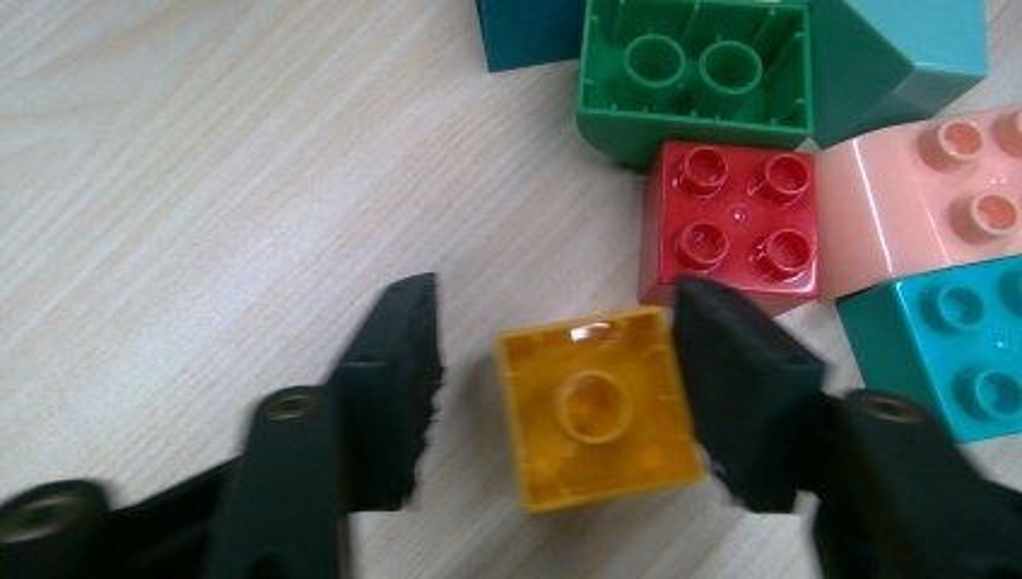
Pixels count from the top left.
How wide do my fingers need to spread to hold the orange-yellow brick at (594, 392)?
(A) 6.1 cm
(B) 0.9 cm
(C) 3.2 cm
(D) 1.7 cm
(C) 3.2 cm
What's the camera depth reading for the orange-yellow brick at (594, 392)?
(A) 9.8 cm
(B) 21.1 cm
(A) 9.8 cm
